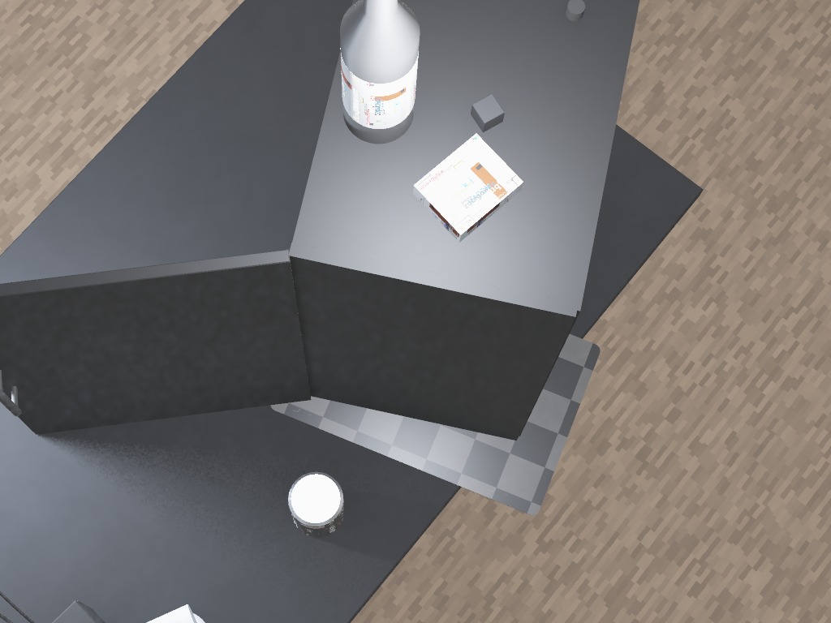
### Depth comparison between the box near x=467, y=187 and the surface at x=288, y=363: which is farther?
The surface at x=288, y=363.

### Does the camera see the can near x=316, y=504 at a greater distance than the cap near x=575, y=10? Answer yes or no.
Yes.

### depth from camera for the surface at x=101, y=120
In m, please. No need to be exact.
About 3.3 meters.

